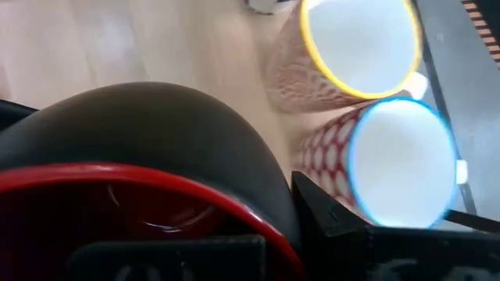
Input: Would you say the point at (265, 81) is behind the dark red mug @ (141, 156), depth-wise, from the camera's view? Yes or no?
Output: yes
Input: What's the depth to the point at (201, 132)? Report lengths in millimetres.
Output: 69 mm
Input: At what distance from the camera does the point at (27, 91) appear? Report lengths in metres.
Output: 0.231 m
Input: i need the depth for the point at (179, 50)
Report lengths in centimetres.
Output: 22.9 cm
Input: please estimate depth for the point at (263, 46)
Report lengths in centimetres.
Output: 25.0 cm
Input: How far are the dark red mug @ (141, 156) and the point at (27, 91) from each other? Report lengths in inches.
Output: 10.2 in
